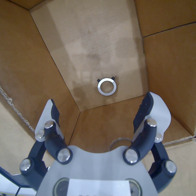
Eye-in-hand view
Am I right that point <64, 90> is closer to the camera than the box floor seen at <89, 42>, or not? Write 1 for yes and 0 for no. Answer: 0
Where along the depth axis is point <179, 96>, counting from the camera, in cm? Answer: 13.0 cm.
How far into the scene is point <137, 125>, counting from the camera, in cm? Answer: 9.1 cm.
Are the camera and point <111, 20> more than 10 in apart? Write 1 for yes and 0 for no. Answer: 0
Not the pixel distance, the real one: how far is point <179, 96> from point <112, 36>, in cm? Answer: 17.9 cm.
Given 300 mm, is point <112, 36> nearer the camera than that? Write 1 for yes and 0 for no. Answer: 1
